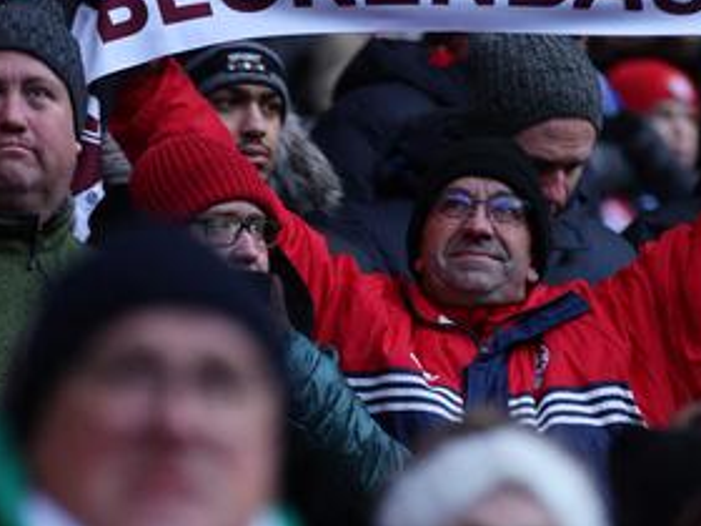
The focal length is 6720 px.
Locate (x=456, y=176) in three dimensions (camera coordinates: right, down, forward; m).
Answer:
(0.24, -0.20, 15.38)

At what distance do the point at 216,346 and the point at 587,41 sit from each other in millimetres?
13705

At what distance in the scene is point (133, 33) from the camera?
15500mm

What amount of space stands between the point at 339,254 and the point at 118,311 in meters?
7.83

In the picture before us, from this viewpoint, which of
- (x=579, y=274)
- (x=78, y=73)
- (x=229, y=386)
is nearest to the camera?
(x=229, y=386)

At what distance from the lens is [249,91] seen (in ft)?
54.2

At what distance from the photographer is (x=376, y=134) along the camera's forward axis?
1843 cm

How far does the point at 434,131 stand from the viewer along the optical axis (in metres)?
17.3

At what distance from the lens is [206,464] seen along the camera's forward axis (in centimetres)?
812

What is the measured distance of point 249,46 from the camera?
1674 cm

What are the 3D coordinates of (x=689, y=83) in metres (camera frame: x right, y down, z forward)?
(1.12, -0.59, 22.25)

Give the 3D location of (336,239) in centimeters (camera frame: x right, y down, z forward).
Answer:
(-3, -6, 1662)

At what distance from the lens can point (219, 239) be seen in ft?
46.6

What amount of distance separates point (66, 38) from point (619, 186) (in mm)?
6799

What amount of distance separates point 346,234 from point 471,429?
6.67 m

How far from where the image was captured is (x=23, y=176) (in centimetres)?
1388

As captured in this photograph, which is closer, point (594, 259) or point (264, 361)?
point (264, 361)

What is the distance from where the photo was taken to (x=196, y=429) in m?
8.10

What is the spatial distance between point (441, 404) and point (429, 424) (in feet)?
0.44

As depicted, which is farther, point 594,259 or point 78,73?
point 594,259

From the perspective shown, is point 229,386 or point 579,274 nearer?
point 229,386

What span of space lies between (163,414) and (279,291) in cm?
589

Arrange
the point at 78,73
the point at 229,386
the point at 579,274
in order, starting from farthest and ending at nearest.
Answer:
the point at 579,274 → the point at 78,73 → the point at 229,386
